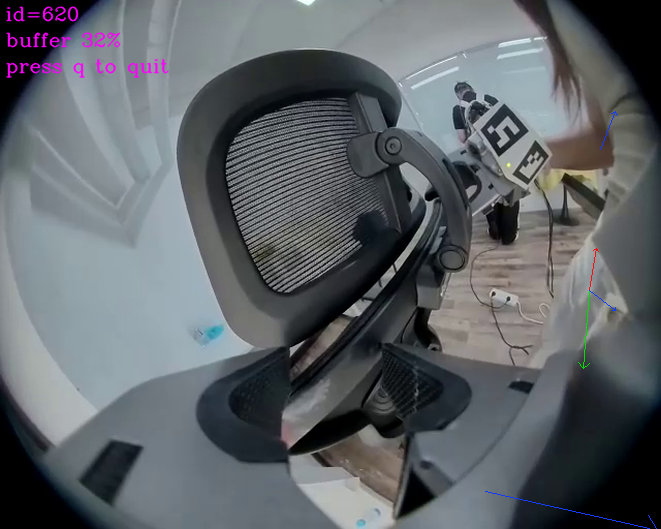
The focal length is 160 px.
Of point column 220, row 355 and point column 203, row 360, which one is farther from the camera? point column 220, row 355
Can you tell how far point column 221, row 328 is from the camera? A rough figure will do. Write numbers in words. thirty-seven inches
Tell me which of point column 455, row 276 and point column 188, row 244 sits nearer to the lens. point column 188, row 244
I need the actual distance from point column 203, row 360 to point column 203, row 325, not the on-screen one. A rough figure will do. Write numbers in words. eleven inches
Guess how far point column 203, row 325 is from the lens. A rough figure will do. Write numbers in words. thirty-four inches
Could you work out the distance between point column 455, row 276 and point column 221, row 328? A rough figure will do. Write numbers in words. eighty inches
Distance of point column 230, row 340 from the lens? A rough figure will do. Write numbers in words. thirty-eight inches
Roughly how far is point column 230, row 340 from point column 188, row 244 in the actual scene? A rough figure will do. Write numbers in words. twenty-nine inches
